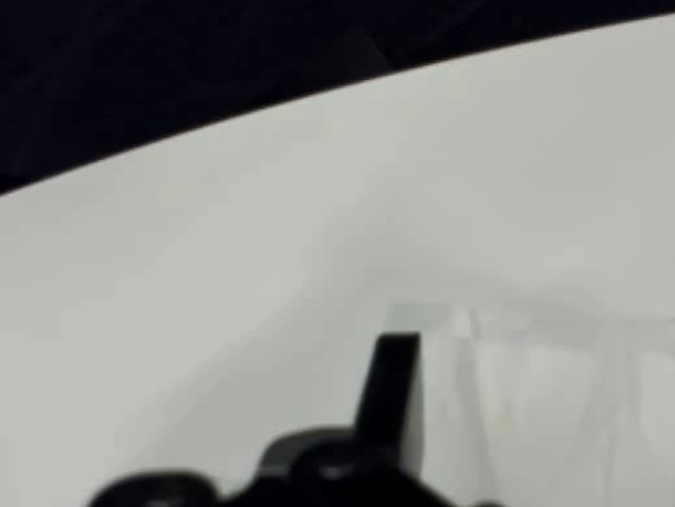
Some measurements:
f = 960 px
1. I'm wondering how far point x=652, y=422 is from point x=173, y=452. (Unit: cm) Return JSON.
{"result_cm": 12.5}
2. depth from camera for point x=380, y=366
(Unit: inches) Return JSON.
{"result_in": 5.6}
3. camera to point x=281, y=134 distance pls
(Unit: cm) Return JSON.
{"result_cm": 25.4}
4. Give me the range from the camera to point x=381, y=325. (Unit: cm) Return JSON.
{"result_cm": 25.0}
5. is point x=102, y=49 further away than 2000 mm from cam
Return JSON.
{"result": false}
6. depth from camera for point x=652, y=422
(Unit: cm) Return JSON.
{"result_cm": 23.7}
